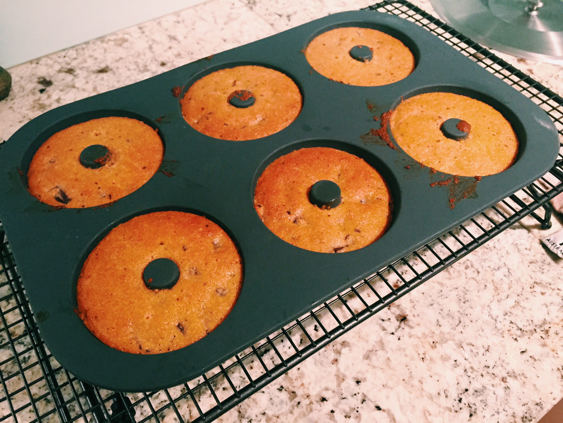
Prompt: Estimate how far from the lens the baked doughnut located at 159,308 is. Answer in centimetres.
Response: roughly 22.1 cm

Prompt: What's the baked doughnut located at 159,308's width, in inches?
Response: roughly 3.1 in

